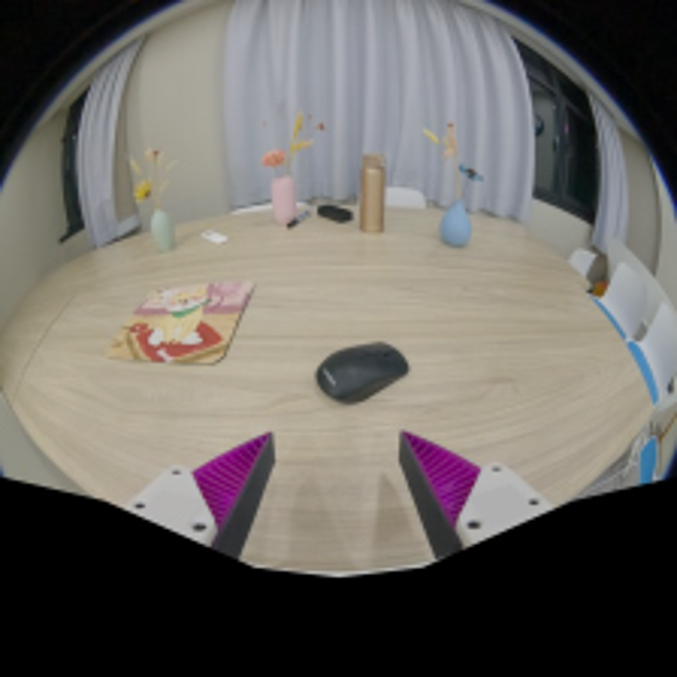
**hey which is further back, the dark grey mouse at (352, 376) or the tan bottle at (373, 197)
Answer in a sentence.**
Of the dark grey mouse at (352, 376) and the tan bottle at (373, 197), the more distant from the viewpoint is the tan bottle.

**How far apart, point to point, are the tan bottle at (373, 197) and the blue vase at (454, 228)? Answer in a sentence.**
The direct distance between the tan bottle at (373, 197) and the blue vase at (454, 228) works out to 217 mm.

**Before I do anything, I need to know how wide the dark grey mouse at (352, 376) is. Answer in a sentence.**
The dark grey mouse at (352, 376) has a width of 57 mm.

